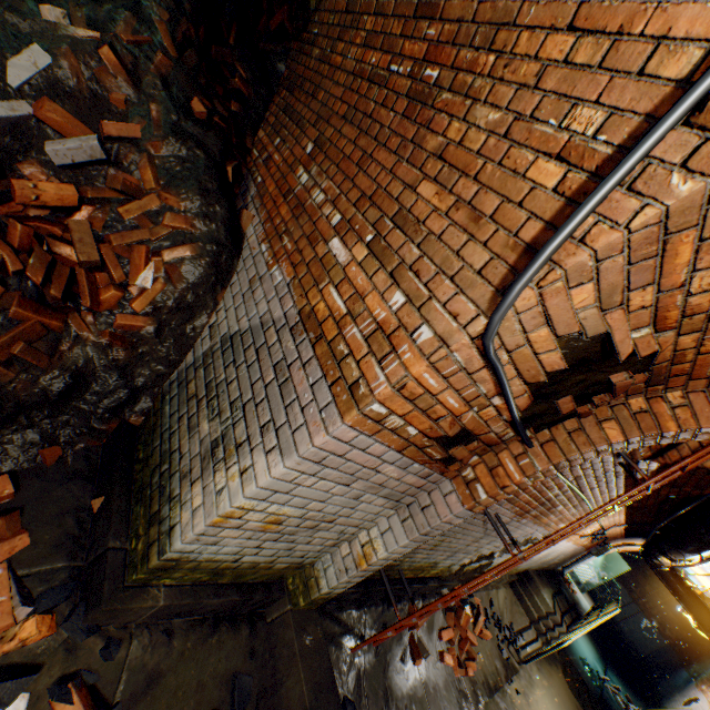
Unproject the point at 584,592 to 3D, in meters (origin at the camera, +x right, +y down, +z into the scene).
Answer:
(9.73, 10.10, 15.07)

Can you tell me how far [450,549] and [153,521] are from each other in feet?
11.4

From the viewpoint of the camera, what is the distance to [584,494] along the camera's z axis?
4.39 metres

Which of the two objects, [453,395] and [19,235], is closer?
[453,395]

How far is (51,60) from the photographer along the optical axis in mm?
2297

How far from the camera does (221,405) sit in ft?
7.13

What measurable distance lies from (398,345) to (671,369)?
1.46 meters

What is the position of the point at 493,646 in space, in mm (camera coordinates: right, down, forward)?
(2535, 5345, 6516)

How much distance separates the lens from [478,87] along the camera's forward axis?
1650mm

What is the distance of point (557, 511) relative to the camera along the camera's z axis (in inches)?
190

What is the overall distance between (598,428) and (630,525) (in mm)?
8244

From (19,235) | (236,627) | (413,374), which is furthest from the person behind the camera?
(236,627)

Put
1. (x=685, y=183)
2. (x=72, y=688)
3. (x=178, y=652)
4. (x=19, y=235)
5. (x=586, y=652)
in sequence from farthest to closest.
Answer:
(x=586, y=652) → (x=178, y=652) → (x=19, y=235) → (x=72, y=688) → (x=685, y=183)

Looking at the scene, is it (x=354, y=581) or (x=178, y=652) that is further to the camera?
(x=354, y=581)

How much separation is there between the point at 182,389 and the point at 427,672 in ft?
15.5

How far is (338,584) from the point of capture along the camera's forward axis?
264 centimetres

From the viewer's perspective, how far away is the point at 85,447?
2486 mm

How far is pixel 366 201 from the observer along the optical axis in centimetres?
214

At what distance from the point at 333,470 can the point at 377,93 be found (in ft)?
8.00

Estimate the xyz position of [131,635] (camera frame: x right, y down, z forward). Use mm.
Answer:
(-1266, 1586, 2010)

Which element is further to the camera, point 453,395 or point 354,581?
point 354,581

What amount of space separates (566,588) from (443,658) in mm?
10123

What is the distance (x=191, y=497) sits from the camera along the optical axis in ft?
6.40
